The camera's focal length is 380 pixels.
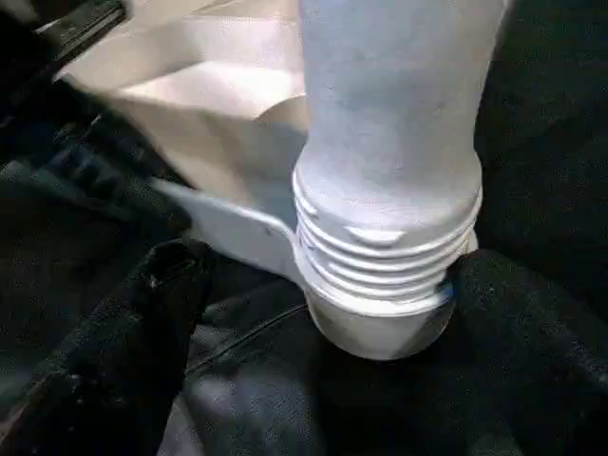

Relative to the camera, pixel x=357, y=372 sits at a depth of 14.4cm.
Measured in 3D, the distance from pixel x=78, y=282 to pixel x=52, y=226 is 5.5cm.
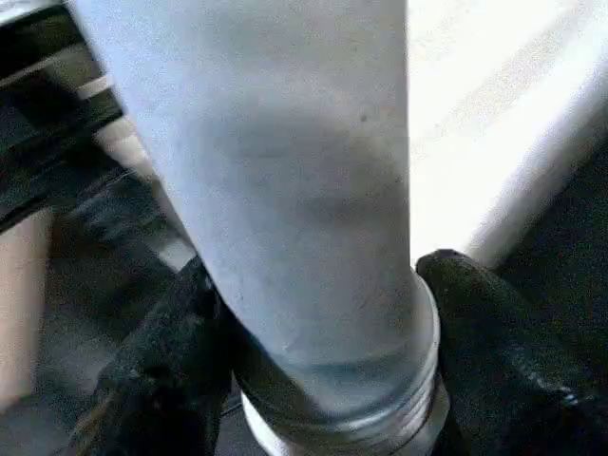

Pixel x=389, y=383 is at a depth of 8.2cm.
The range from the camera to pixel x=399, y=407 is 8.3cm.
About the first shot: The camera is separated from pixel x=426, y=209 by 8.0cm.
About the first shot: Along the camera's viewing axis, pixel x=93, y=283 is 18.7cm out.
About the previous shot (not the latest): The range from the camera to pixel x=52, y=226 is 22.1cm.
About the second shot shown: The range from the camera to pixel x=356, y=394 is 8.1cm.
